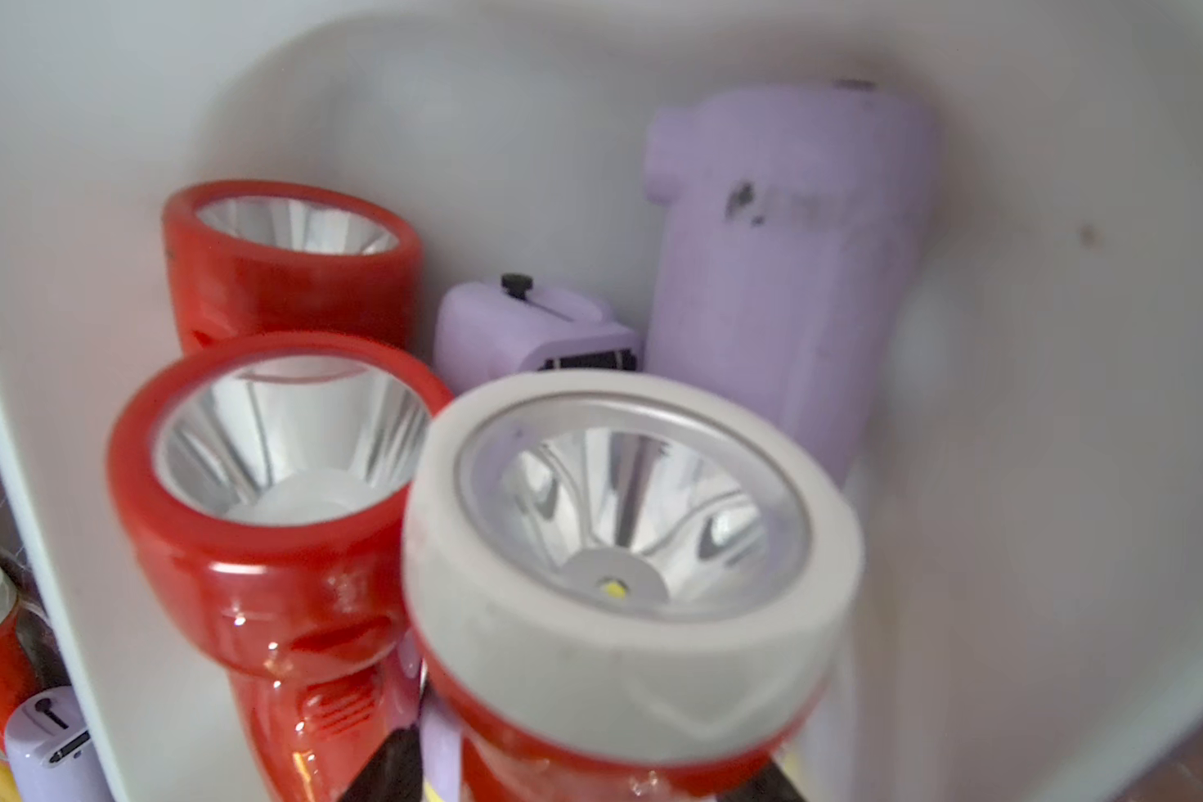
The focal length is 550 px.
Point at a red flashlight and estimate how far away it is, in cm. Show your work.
Location: (263, 450)
Edge pixels: (247, 731), (288, 333)
Size in pixels = sqrt((288 - 247)^2 + (731 - 333)^2) = 400 px
Real size ≈ 6.8 cm
Distance = focal length * real size / size in pixels = 550 * 6.8 / 400 = 9.3 cm
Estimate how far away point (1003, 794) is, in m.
0.061
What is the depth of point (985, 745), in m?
0.065
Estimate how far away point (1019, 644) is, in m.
0.064
